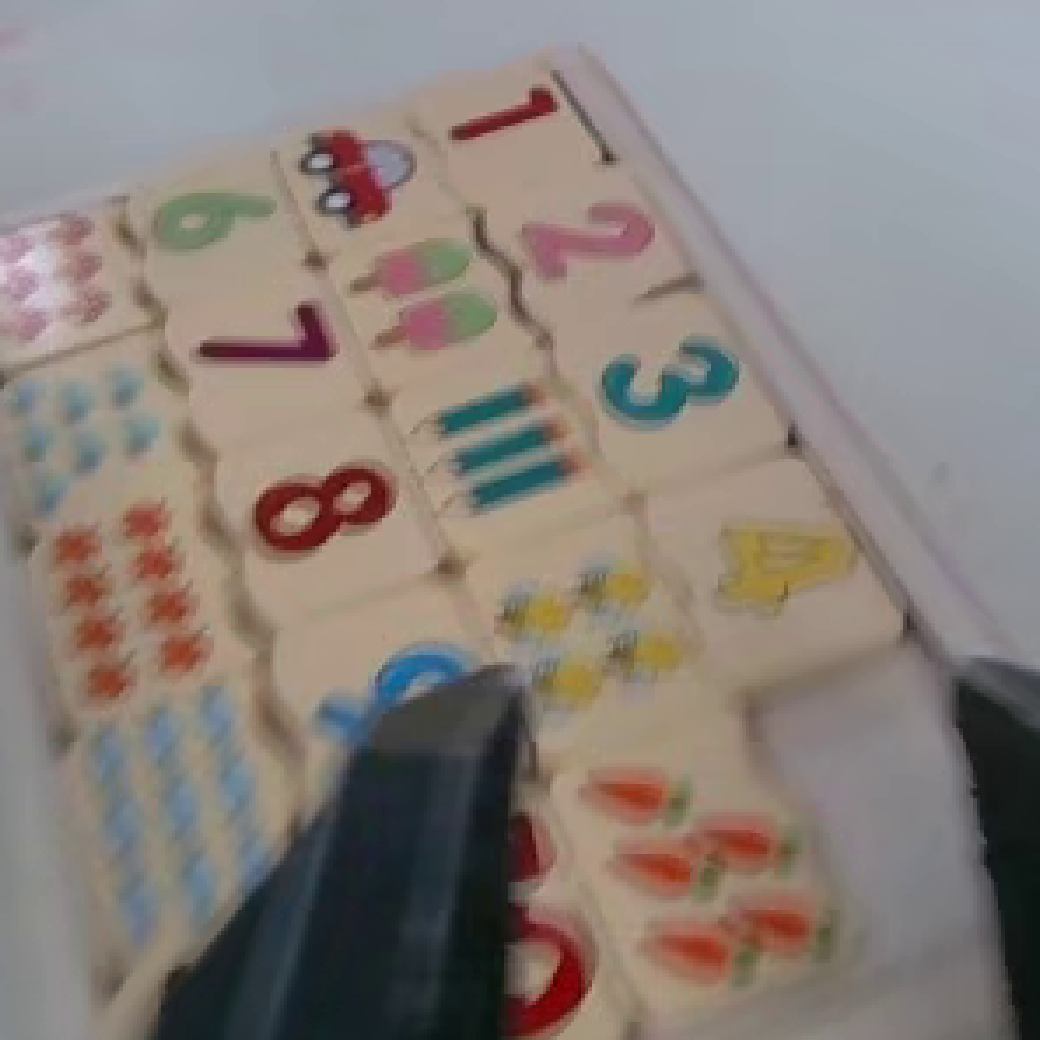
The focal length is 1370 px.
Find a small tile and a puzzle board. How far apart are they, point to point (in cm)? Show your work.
Small tile: at (320, 505), depth ≈ 20.0 cm
Puzzle board: at (344, 411), depth ≈ 21.2 cm
Difference in the image plane ≈ 1.6 cm
Depth difference = 21.2 - 20.0 = 1.2 cm
Total distance = √(difference in the image plane² + depth difference²) = √(1.6² + 1.2²) = 2.0 cm
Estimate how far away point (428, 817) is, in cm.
7.6
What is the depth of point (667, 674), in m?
0.181
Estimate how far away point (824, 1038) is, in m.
0.154
